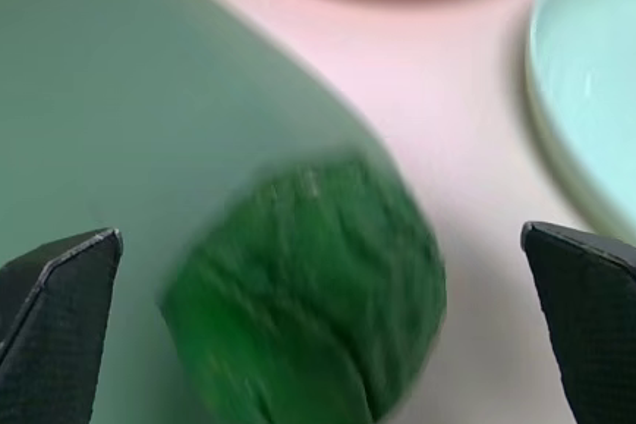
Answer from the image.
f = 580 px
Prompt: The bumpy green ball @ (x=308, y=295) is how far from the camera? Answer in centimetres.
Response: It's roughly 9.5 centimetres from the lens.

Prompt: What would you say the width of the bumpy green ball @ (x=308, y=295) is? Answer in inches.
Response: Roughly 2.1 inches.

